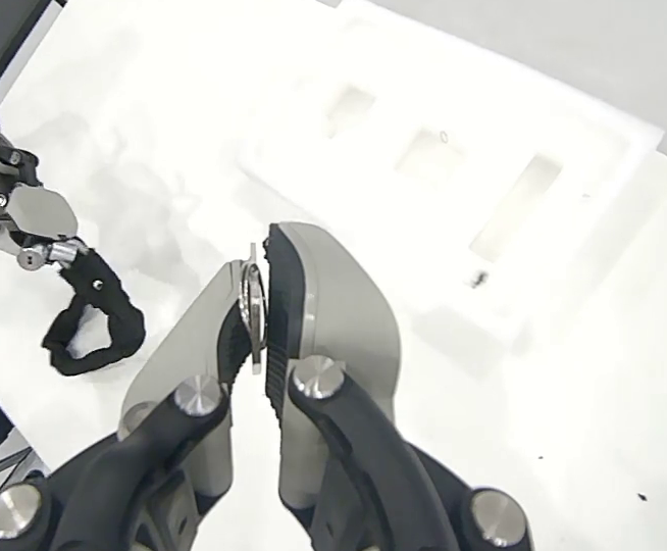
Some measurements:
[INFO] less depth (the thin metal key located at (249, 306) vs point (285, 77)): the thin metal key located at (249, 306)
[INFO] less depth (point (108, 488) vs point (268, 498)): point (108, 488)
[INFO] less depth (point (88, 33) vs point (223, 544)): point (223, 544)
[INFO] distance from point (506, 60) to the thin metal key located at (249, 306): 41 cm
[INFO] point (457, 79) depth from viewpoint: 44 cm
